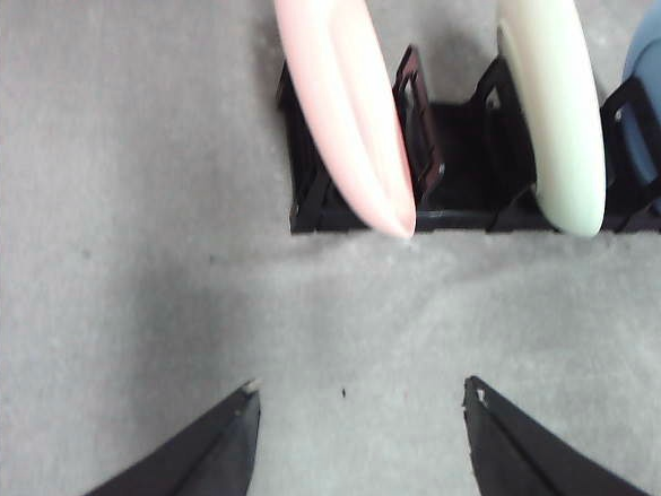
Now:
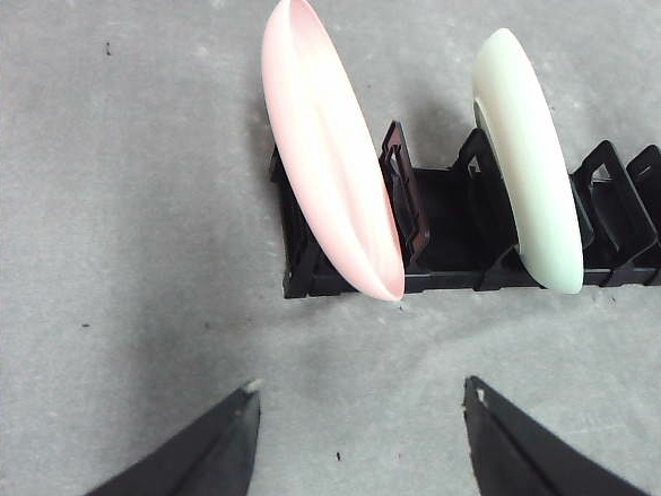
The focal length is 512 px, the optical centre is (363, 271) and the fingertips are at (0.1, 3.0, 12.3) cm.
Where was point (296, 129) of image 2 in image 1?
[310, 55]
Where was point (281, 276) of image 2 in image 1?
[288, 210]
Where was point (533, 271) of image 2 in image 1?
[550, 213]
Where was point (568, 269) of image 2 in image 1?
[588, 212]
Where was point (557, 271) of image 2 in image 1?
[575, 214]
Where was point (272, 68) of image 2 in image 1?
out of view
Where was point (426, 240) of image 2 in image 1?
[440, 176]
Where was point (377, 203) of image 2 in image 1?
[390, 137]
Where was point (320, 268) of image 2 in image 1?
[328, 203]
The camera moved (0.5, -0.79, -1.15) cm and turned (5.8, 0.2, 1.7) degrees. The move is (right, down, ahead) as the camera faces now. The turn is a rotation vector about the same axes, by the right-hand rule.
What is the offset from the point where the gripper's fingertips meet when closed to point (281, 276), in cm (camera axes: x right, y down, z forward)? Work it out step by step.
In image 1: (288, 210)
Lens distortion: small, but the point shifts too little to triangulate reliably
Estimated depth ~ 38.3 cm
Right of the camera = (x - centre x) * depth / focal length = (281 - 363) * 38.3 / 512 = -6.1 cm
Down from the camera = (y - centre y) * depth / focal length = (276 - 271) * 38.3 / 512 = 0.4 cm
From the fingertips = (right, down, depth) - fingertips = (-6.1, 0.4, 38.3) - (0.1, 3.0, 12.3) = (-6.2, -2.6, 26.0) cm
Is that point where the fingertips would close? no
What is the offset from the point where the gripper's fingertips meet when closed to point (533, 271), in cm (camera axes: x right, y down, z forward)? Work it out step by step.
In image 1: (550, 213)
Lens distortion: small
Without the rotation = (550, 213) rotated by (-5.8, -0.2, -1.7) degrees = (546, 260)
Shift in x = 546 - 533 = 13 px
Pixels from centre = 546 - 363 = 183 px
Depth = (focal length * move right - pixels from centre * move ahead) / shift = (512 * 0.5 - 183 * (-1.15)) / 13 = (256 - (-210.45)) / 13 = 466.45 / 13 = 35.9 cm
Right of the camera = (x - centre x) * depth / focal length = (533 - 363) * 35.9 / 512 = 11.9 cm
Down from the camera = (y - centre y) * depth / focal length = (271 - 271) * 35.9 / 512 = 0.0 cm
From the fingertips = (right, down, depth) - fingertips = (11.9, 0.0, 35.9) - (0.1, 3.0, 12.3) = (11.8, -3.0, 23.6) cm
Is that point where the fingertips would close? no
